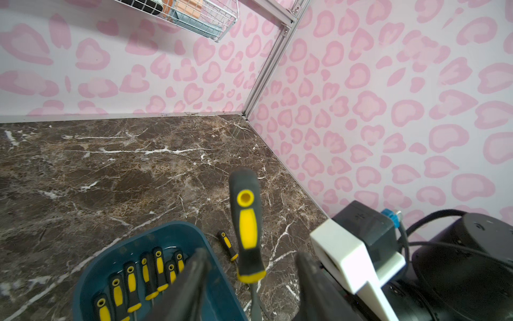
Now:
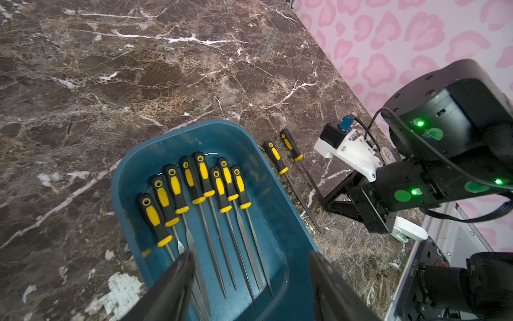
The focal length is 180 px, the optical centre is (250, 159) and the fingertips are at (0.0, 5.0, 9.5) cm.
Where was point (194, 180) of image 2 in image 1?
[150, 275]
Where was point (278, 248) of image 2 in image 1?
out of view
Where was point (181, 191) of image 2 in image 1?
[136, 288]
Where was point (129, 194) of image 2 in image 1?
[87, 295]
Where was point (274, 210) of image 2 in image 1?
[220, 300]
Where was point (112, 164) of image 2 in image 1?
[74, 266]
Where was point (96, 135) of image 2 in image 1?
[66, 239]
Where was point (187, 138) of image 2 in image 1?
[149, 236]
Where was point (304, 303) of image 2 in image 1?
out of view
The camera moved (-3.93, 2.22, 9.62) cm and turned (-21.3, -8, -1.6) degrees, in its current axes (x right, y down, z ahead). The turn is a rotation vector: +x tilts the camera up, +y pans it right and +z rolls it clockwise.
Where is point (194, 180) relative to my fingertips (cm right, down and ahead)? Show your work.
In image 1: (150, 275)
Lens distortion: small, but non-square pixels can throw off triangulation
Depth ≈ 23.9 cm
Right of the camera ≈ -7.5 cm
Down from the camera ≈ 2.6 cm
From the fingertips = (right, down, depth) - fingertips = (-7.5, 2.6, 23.9) - (0.0, 5.0, 9.5) = (-7.5, -2.4, 14.4) cm
Between the fingers? no
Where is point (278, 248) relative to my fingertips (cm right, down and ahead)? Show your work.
In image 1: out of view, so can't triangulate
Depth ≈ 26.2 cm
Right of the camera ≈ 4.0 cm
Down from the camera ≈ 12.1 cm
From the fingertips = (right, down, depth) - fingertips = (4.0, 12.1, 26.2) - (0.0, 5.0, 9.5) = (4.0, 7.1, 16.7) cm
Between the fingers? no
